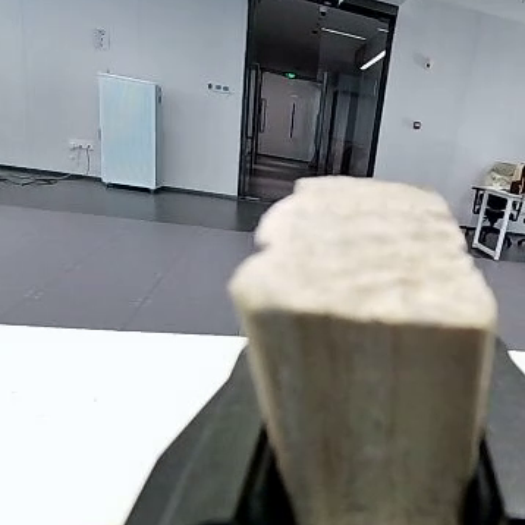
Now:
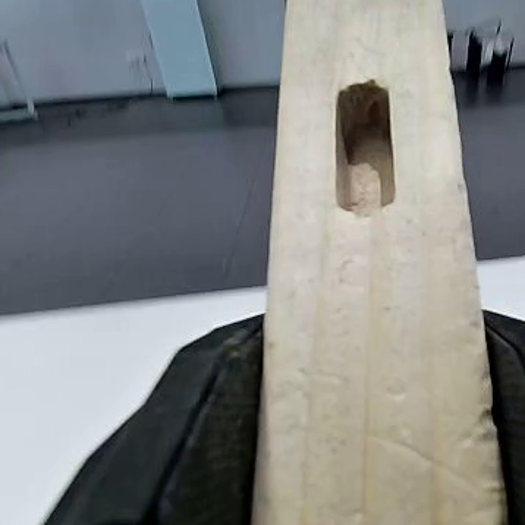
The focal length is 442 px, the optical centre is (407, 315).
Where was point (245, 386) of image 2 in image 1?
on the gripper
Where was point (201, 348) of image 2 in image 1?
on the gripper
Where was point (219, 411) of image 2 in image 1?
on the gripper
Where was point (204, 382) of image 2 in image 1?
on the gripper
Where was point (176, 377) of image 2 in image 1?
on the gripper
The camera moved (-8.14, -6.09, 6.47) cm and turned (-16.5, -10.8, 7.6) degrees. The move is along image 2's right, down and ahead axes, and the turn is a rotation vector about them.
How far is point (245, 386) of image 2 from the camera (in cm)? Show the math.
Match in image 1: it moves with the camera, so can't triangulate
Depth by eye ≈ 6.9 cm
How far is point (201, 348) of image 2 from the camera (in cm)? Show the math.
Match in image 1: it moves with the camera, so can't triangulate
Depth by eye ≈ 6.9 cm
